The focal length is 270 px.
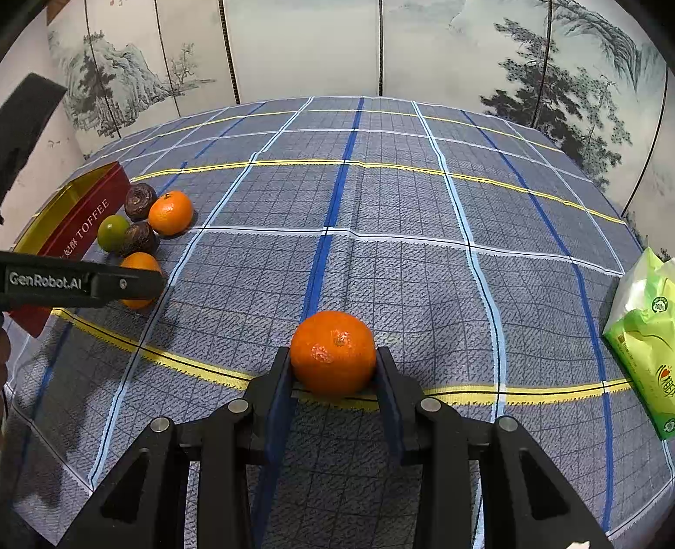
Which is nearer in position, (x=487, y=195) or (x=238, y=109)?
(x=487, y=195)

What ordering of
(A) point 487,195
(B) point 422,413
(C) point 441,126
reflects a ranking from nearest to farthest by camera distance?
1. (B) point 422,413
2. (A) point 487,195
3. (C) point 441,126

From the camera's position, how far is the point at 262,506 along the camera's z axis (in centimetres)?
8.0

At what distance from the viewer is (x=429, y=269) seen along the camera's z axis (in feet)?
0.532

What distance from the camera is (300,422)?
0.107 meters

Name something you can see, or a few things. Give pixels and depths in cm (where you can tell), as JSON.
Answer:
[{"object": "mandarin", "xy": [333, 352], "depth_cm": 9.9}, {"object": "green tissue pack", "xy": [647, 339]}]

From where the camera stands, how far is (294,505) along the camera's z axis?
81 mm

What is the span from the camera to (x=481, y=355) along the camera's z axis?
123mm

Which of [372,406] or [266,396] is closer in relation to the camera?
[266,396]

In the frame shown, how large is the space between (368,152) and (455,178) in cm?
9.8

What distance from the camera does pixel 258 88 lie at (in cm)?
72.9

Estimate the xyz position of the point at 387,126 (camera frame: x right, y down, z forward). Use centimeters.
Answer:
(7.3, -21.3, 33.7)

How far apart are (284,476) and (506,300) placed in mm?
158

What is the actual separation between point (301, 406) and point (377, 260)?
3.91 inches

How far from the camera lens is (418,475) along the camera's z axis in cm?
8.8

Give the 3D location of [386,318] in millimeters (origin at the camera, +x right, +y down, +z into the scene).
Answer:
(26, 24, 141)

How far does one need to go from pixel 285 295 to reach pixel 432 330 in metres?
0.085

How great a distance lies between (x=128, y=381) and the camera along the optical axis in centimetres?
11.5
